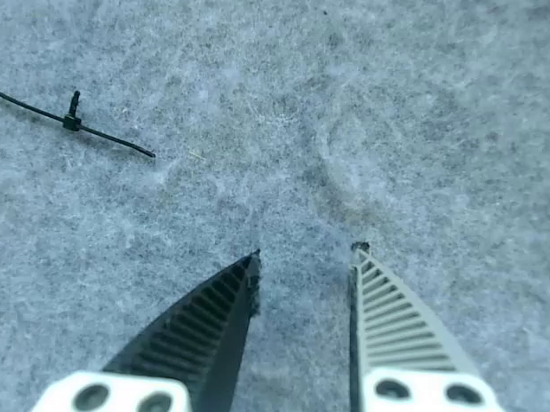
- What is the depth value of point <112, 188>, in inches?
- about 6 in
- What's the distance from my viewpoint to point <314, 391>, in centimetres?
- about 15 cm
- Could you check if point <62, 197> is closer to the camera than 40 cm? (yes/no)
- yes
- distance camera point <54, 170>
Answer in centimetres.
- about 16 cm
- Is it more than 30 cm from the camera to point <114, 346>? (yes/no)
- no
